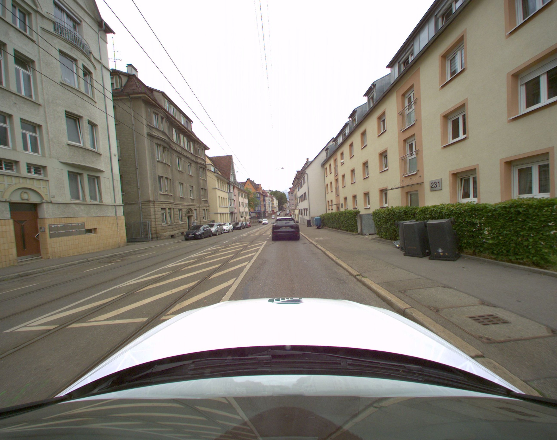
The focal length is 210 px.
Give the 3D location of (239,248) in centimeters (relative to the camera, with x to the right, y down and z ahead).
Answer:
(-238, 163, 1153)

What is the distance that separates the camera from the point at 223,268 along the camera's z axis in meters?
6.69

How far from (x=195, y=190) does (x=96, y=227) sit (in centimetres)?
1792

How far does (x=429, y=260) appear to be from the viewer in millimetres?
5423

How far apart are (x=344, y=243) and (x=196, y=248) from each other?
8.72 metres

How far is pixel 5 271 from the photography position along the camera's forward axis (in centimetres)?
803

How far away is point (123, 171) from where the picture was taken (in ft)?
63.8

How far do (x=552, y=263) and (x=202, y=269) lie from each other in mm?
8348

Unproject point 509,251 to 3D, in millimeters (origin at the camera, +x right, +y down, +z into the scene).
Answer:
(4787, 682, 4386)

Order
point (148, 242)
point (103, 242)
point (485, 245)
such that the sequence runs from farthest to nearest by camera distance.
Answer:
point (148, 242)
point (103, 242)
point (485, 245)

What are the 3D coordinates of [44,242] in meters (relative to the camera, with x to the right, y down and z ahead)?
(-11.98, 1.18, 10.48)

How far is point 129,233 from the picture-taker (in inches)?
772

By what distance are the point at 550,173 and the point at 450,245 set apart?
368cm

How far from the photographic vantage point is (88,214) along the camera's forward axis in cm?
1282

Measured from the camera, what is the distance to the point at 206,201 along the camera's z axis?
3342 cm

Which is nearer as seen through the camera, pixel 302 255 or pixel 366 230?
pixel 302 255

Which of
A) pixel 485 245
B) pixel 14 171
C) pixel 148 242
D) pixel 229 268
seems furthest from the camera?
pixel 148 242

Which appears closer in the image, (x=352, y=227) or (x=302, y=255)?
(x=302, y=255)

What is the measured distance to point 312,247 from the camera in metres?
10.7

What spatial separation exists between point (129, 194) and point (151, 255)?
12.0 meters

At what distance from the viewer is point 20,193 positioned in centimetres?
955

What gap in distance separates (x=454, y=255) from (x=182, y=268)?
26.9 ft

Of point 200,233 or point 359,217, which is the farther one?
point 200,233
